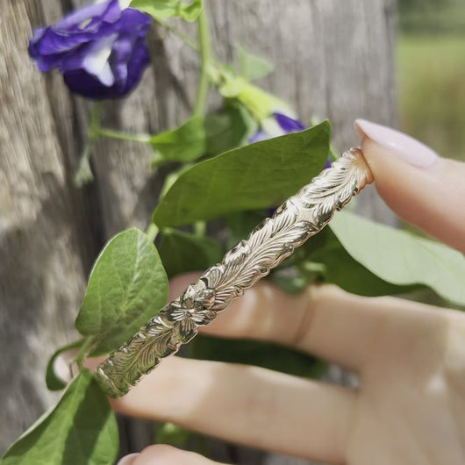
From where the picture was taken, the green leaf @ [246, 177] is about 22 centimeters away.
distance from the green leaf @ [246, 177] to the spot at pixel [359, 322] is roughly 7 centimeters
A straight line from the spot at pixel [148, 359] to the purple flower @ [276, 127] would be 7 centimeters long.
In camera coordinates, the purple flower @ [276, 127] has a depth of 24 centimeters.
